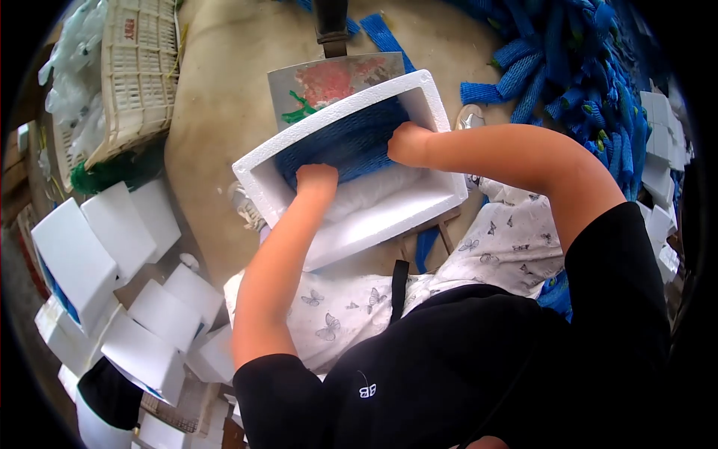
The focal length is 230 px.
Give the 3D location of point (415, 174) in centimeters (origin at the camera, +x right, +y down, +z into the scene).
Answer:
(13.2, -8.6, 44.4)

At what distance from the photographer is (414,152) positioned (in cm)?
32.4

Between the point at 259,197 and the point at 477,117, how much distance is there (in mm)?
537

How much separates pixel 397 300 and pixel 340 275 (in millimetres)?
371

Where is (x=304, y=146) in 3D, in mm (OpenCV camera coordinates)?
(-85, -133, 413)

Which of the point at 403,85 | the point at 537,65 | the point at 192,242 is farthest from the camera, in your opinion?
the point at 192,242

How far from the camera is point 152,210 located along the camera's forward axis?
0.47 m

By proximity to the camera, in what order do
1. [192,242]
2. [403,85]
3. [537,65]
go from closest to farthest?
[403,85], [537,65], [192,242]

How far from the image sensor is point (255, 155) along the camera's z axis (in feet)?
1.02

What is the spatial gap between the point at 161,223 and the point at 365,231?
1.968 feet

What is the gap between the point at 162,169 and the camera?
1.648 ft

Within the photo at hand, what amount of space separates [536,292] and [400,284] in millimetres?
288

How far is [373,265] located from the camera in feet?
2.42

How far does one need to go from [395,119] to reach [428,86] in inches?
5.44

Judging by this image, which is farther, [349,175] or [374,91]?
[349,175]

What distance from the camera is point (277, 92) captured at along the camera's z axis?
1.373 ft

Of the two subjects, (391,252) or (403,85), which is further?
(391,252)

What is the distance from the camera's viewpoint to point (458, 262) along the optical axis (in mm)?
397

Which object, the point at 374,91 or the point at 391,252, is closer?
the point at 374,91

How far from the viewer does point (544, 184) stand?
15.1cm

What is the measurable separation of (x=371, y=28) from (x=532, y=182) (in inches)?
19.38

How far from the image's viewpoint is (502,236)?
13.44 inches

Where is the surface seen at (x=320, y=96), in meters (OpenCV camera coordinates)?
(-0.060, -0.249, 0.427)
